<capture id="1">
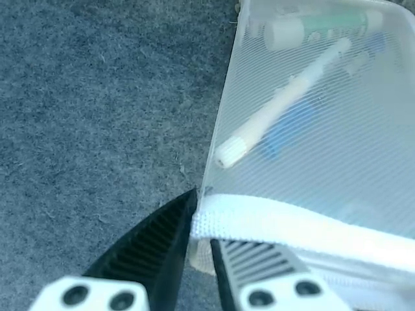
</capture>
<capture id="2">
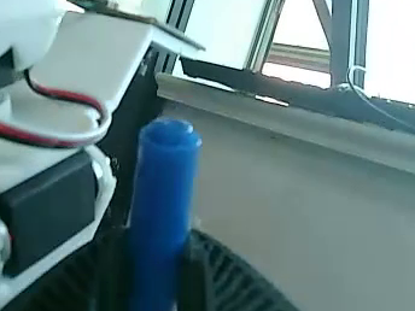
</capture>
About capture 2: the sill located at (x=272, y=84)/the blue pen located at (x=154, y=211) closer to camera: the blue pen
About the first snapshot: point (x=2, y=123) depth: 10 inches
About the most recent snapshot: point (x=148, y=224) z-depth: 5 inches
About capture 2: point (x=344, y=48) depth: 38 inches
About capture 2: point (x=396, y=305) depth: 19 inches
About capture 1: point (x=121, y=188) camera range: 10 inches
